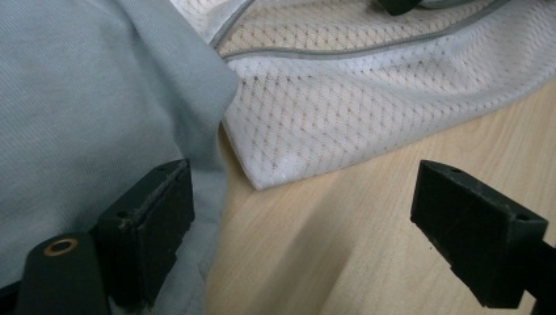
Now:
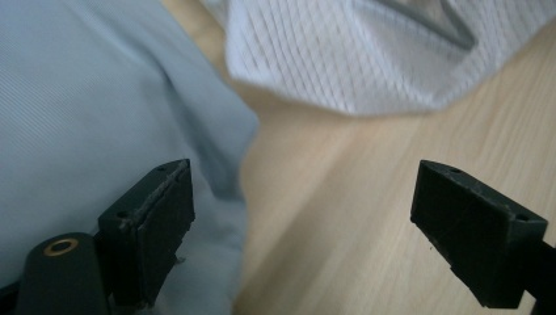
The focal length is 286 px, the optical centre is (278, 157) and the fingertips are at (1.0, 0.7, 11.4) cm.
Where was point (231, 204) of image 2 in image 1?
[208, 175]
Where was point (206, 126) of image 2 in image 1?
[180, 85]
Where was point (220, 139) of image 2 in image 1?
[196, 101]
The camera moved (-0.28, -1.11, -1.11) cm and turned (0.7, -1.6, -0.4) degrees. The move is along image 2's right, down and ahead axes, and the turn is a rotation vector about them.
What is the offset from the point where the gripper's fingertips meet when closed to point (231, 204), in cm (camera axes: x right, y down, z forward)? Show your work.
Match in image 1: (208, 175)
Lens distortion: small
With the camera's turn undone = (208, 175) rotated by (-0.7, 1.6, 0.4) degrees = (216, 178)
Shift in y = 178 - 204 = -26 px
Pixels from centre = 178 - 157 = 21 px
Depth = (focal length × move down - pixels from centre × move ahead) / shift = (286 × (-1.11) - 21 × (-1.11)) / (-26) = (-317.46 - (-23.31)) / (-26) = -294.15 / (-26) = 11.3 cm
Right of the camera = (x - centre x) × depth / focal length = (231 - 278) × 11.3 / 286 = -1.9 cm
Down from the camera = (y - centre y) × depth / focal length = (204 - 157) × 11.3 / 286 = 1.9 cm
Offset = (right, down, depth) - fingertips = (-1.9, 1.9, 11.3) - (1.0, 0.7, 11.4) = (-2.9, 1.2, -0.1) cm
Would closing now pinch that exact spot? maybe
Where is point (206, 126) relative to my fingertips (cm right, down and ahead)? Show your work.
Match in image 1: (180, 85)
Lens distortion: small
With the camera's turn undone = (180, 85) rotated by (-0.7, 1.6, 0.4) degrees = (190, 89)
Shift in y = 89 - 126 = -37 px
Pixels from centre = 89 - 157 = -68 px
Depth = (focal length × move down - pixels from centre × move ahead) / shift = (286 × (-1.11) - (-68) × (-1.11)) / (-37) = (-317.46 - 75.48) / (-37) = -392.94 / (-37) = 10.6 cm
Right of the camera = (x - centre x) × depth / focal length = (206 - 278) × 10.6 / 286 = -2.7 cm
Down from the camera = (y - centre y) × depth / focal length = (126 - 157) × 10.6 / 286 = -1.1 cm
Offset = (right, down, depth) - fingertips = (-2.7, -1.1, 10.6) - (1.0, 0.7, 11.4) = (-3.7, -1.8, -0.8) cm
Would closing now pinch that exact spot? no
